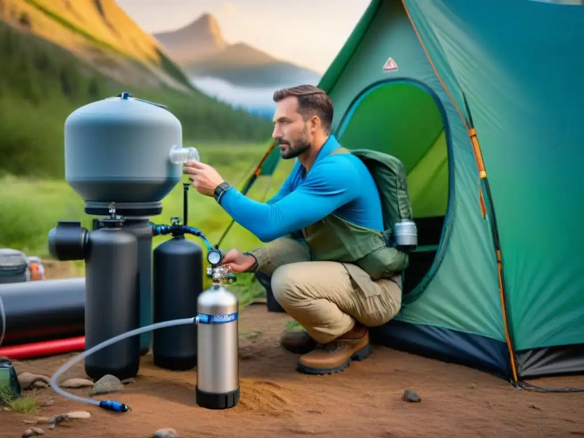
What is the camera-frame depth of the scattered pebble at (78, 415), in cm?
235.9
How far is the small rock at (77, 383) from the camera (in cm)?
282.0
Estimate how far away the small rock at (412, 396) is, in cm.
266.4
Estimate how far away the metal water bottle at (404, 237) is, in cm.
330.3
